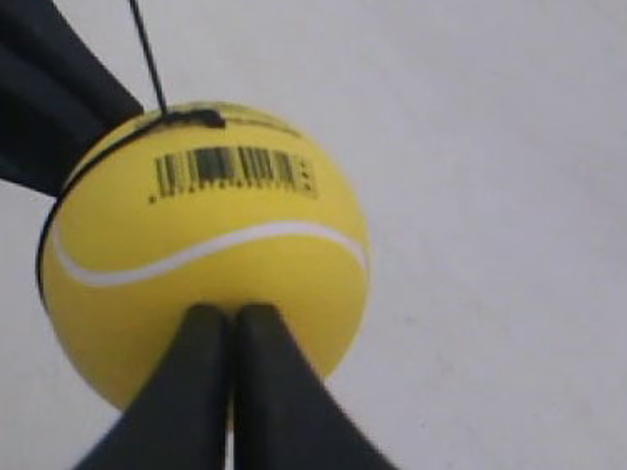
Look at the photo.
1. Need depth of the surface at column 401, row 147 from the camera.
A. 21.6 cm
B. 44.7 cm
B. 44.7 cm
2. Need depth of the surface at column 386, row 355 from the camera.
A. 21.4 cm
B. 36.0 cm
B. 36.0 cm
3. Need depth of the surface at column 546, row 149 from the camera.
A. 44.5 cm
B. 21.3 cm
A. 44.5 cm
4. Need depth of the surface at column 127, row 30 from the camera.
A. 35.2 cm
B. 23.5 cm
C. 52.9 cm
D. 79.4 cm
C. 52.9 cm
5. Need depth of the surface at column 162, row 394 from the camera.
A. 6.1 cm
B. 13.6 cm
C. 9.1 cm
C. 9.1 cm
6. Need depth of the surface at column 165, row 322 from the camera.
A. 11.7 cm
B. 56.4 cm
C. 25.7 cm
A. 11.7 cm
